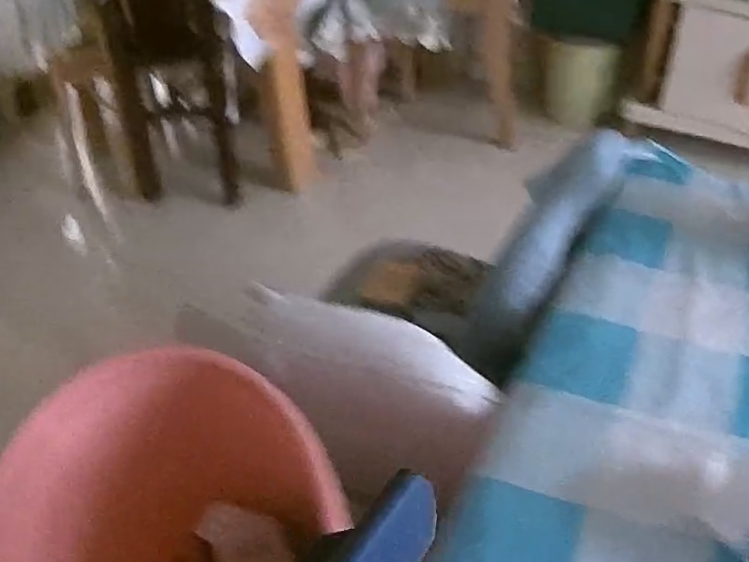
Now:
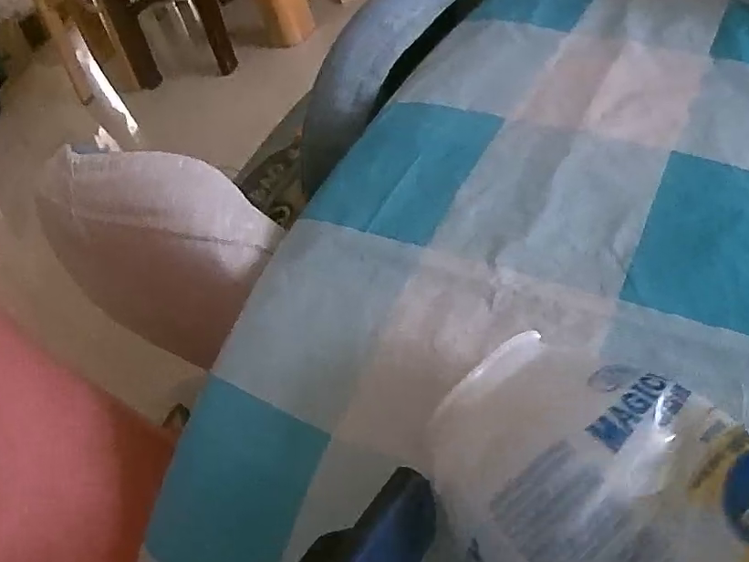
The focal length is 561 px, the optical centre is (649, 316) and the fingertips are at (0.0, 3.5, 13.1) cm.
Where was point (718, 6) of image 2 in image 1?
[745, 251]
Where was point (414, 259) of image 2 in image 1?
[616, 413]
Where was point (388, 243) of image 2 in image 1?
[595, 403]
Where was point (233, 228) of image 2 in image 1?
[461, 381]
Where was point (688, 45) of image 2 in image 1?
[733, 281]
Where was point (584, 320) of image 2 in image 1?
[720, 447]
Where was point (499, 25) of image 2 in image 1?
[612, 259]
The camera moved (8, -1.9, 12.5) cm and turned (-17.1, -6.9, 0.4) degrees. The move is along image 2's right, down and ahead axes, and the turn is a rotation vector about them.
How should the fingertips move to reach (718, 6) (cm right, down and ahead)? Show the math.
Match in image 1: (745, 251)
Lens distortion: significant, but it mostly cancels in the depth
Corrected for the turn = (745, 251) rotated by (17.1, 6.9, -0.4) degrees = (827, 63)
Shift in x = 827 - 718 = 109 px
Pixels from centre = 827 - 649 = 178 px
Depth = (focal length × move right - pixels from centre × move ahead) / shift = (561 × 8 - 178 × 12.5) / 109 = (4488 - 2225) / 109 = 2263 / 109 = 20.8 cm
Right of the camera ≈ 2.9 cm
Down from the camera ≈ -13.0 cm
Offset = (right, down, depth) - fingertips = (2.9, -13.0, 20.8) - (0.0, 3.5, 13.1) = (2.9, -16.5, 7.7) cm
If I closed now, would that point be between the fingertips? no
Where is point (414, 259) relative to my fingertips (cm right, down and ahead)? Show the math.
Match in image 1: (616, 413)
Lens distortion: significant, but it mostly cancels in the depth
Corrected for the turn = (616, 413) rotated by (17.1, 6.9, -0.4) degrees = (684, 244)
Shift in x = 684 - 414 = 270 px
Pixels from centre = 684 - 649 = 35 px
Depth = (focal length × move right - pixels from centre × move ahead) / shift = (561 × 8 - 35 × 12.5) / 270 = (4488 - 437.5) / 270 = 4050.5 / 270 = 15.0 cm
Right of the camera ≈ -6.7 cm
Down from the camera ≈ -1.6 cm
Offset = (right, down, depth) - fingertips = (-6.7, -1.6, 15.0) - (0.0, 3.5, 13.1) = (-6.7, -5.1, 1.9) cm
If I closed now, would that point be between the fingertips? no
